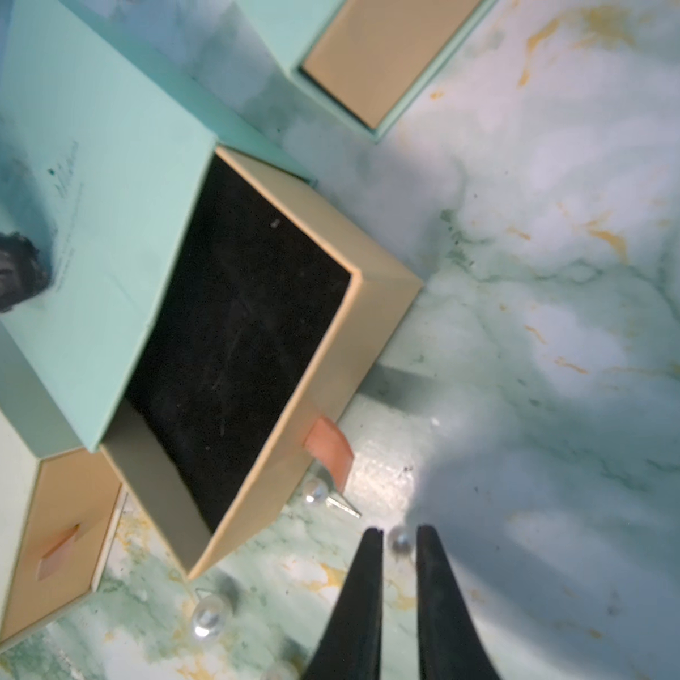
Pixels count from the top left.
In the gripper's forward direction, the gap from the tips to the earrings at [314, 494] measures 1.8 cm.
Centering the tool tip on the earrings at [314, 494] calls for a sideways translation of 2.2 cm left.
